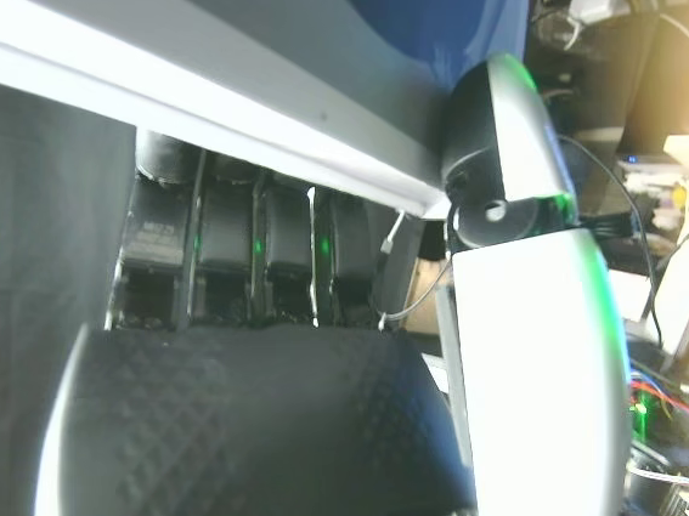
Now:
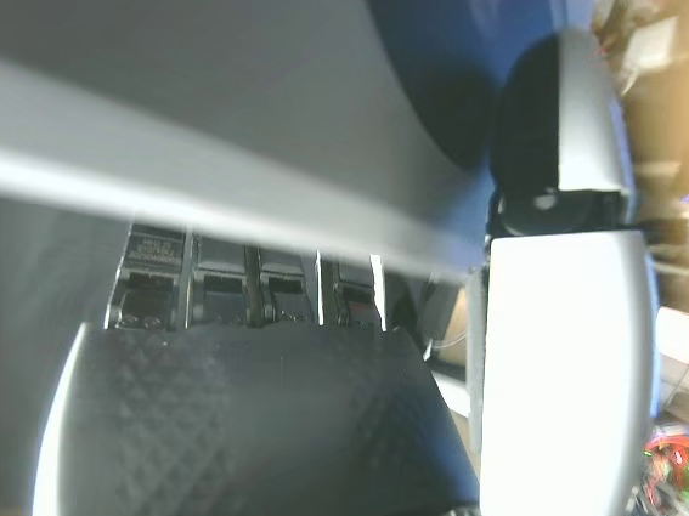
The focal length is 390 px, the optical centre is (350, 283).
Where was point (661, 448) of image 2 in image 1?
hidden
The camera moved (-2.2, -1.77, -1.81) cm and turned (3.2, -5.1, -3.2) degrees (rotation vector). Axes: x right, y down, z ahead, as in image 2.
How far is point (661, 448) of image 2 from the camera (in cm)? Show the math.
Match in image 1: hidden, so can't triangulate
Estimated depth: about 29.1 cm
